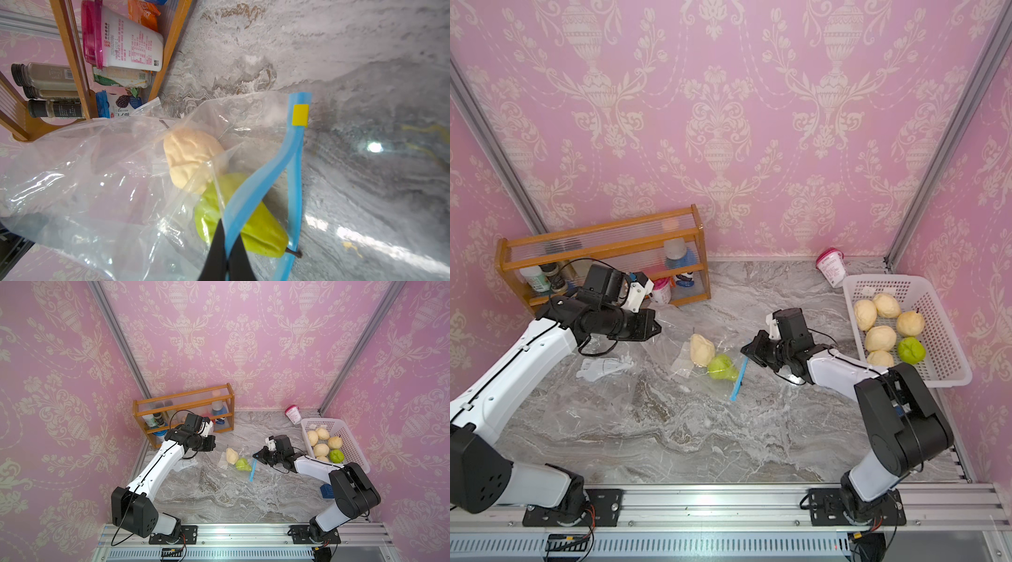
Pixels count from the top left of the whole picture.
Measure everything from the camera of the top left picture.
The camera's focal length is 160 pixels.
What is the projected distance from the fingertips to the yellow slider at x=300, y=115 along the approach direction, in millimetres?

48mm

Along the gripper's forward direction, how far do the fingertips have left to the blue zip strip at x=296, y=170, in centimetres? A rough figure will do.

5cm

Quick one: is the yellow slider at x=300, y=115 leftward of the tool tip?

No

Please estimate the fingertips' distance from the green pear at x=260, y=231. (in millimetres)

56mm

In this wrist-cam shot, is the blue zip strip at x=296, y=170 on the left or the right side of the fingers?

Right

